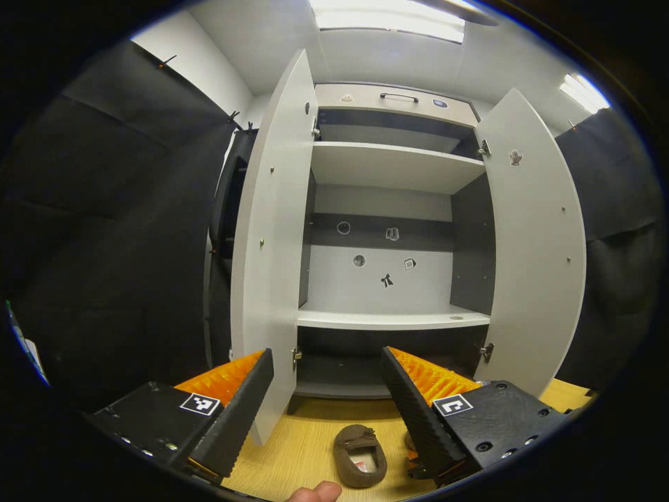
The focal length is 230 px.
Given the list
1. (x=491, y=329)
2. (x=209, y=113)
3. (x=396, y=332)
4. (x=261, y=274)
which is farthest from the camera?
(x=209, y=113)

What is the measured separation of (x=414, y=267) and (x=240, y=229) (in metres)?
0.581

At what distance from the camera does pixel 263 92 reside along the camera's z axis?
1960mm

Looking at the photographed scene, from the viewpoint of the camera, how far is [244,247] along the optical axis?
20.0 centimetres

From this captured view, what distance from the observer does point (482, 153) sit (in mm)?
437

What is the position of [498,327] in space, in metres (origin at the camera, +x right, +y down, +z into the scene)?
(0.364, 0.191, 0.368)

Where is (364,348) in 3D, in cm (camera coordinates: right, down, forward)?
(9.7, 35.5, 64.4)

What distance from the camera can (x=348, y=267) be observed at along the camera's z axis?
68.1 cm

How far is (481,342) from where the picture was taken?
1.366 feet

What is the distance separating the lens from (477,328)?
1.496 feet

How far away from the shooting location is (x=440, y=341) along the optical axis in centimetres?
62.3

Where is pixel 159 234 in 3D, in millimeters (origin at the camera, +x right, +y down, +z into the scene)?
(-686, -75, 673)

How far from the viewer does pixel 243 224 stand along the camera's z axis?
202 millimetres

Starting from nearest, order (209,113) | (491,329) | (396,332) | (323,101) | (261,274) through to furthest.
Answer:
(261,274)
(491,329)
(323,101)
(396,332)
(209,113)

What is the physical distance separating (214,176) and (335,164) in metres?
0.837

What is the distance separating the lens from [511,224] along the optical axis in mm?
364

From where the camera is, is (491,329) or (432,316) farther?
(432,316)

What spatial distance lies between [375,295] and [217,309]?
0.793 metres

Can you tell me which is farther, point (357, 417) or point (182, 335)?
point (182, 335)

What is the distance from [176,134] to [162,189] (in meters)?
0.310

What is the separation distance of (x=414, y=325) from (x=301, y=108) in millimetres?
522

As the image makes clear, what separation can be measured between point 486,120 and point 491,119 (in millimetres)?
24
